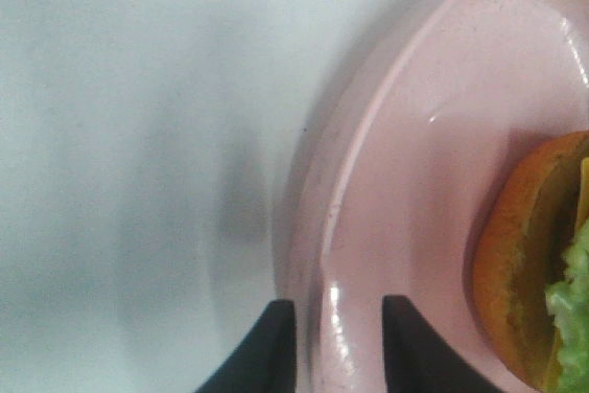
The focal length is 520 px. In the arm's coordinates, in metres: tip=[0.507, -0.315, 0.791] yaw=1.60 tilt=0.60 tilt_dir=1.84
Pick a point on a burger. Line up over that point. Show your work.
Burger: pixel (585, 301)
Where the gripper would land: (263, 284)
Gap right in the image ~ 0.090 m
Gap up in the image ~ -0.010 m
Image right, in the arm's axes = (cos(yaw), sin(yaw)) = (cos(1.60), sin(1.60)) = (-0.029, 1.000)
Image up, in the arm's axes = (-sin(yaw), cos(yaw)) = (-1.000, -0.029)
Move = gap right * image right + gap up * image up = 0.090 * (-0.029, 1.000) + (-0.010) * (-1.000, -0.029) = (0.007, 0.090) m
Goal = tip + move = (0.507, -0.315) + (0.007, 0.090) = (0.514, -0.225) m
Length of the move = sqrt(0.007**2 + 0.090**2) = 0.090 m
Already lined up (within 0.02 m)? 0.090 >= 0.02, so no
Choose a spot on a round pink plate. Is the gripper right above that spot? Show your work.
Round pink plate: pixel (418, 176)
Where the gripper would land: (263, 284)
Gap right in the image ~ 0.056 m
Gap up in the image ~ 0.026 m
Image right, in the arm's axes = (cos(yaw), sin(yaw)) = (cos(1.60), sin(1.60)) = (-0.029, 1.000)
Image up, in the arm's axes = (-sin(yaw), cos(yaw)) = (-1.000, -0.029)
Move = gap right * image right + gap up * image up = 0.056 * (-0.029, 1.000) + 0.026 * (-1.000, -0.029) = (-0.028, 0.055) m
Goal = tip + move = (0.507, -0.315) + (-0.028, 0.055) = (0.479, -0.260) m
Length of the move = sqrt((-0.028)**2 + 0.055**2) = 0.062 m
Lined up (within 0.02 m)? 0.062 >= 0.02, so no
